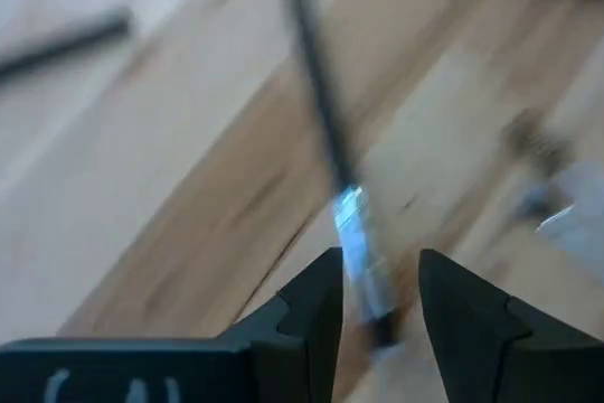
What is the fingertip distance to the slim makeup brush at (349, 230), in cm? The Euclidean distance from the gripper fingertips to the slim makeup brush at (349, 230) is 1.9 cm.
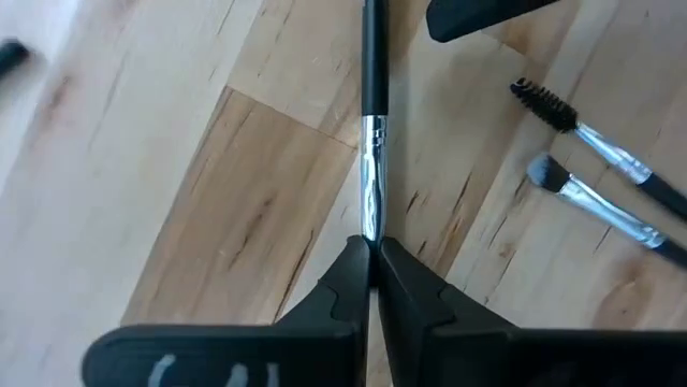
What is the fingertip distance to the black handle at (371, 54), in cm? The Euclidean distance from the gripper fingertips to the black handle at (371, 54) is 5.9 cm.
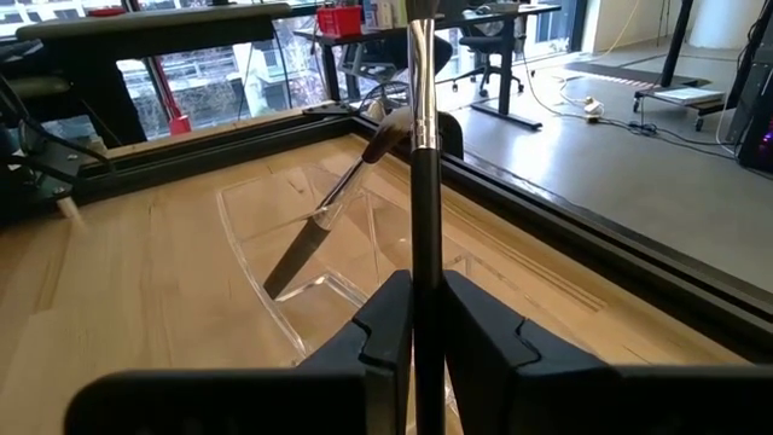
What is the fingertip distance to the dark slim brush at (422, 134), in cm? The Euclidean distance from the gripper fingertips to the dark slim brush at (422, 134) is 4.1 cm.
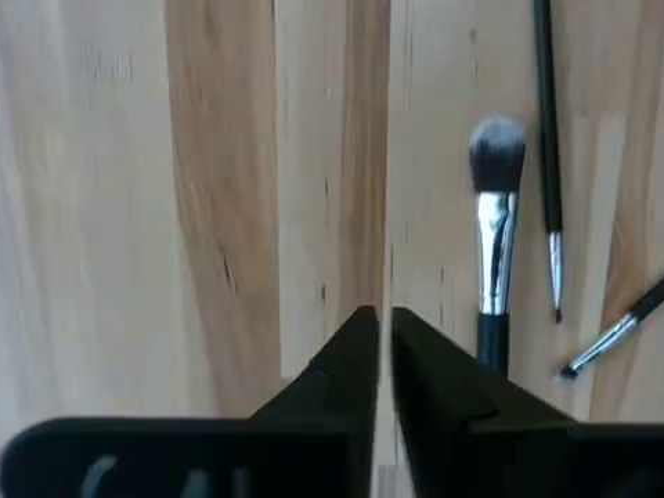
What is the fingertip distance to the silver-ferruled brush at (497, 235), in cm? The Euclidean distance from the gripper fingertips to the silver-ferruled brush at (497, 235) is 8.5 cm.
